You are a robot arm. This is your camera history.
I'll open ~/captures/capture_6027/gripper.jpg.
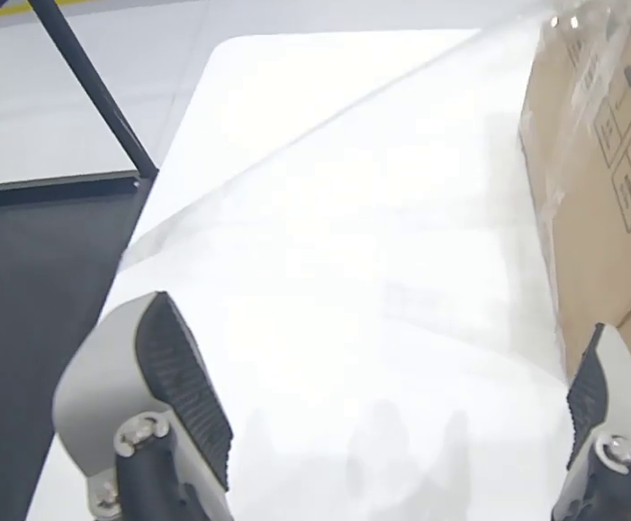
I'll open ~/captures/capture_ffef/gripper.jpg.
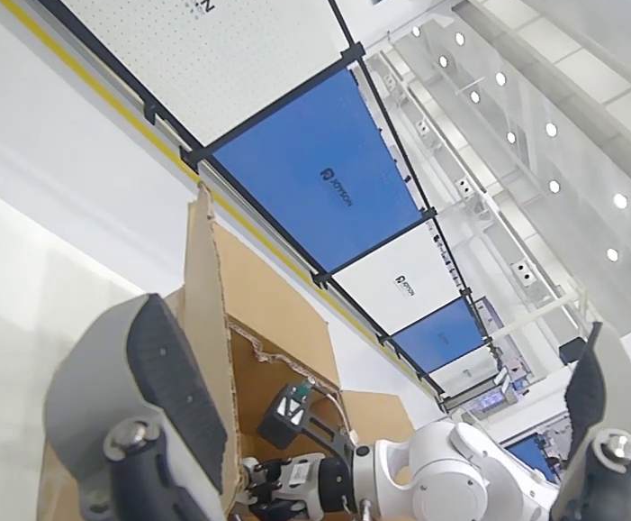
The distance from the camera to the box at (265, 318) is 51.4 centimeters.
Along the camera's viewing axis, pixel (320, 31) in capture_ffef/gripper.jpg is 238.5 centimeters out.
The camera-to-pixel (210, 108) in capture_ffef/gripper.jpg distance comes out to 254.0 centimeters.
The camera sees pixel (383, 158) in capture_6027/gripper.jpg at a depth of 36.6 centimeters.
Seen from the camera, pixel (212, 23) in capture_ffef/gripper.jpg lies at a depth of 226.5 centimeters.
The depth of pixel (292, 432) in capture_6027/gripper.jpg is 24.3 centimeters.
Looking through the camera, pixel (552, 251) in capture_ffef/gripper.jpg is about 688.8 centimeters away.
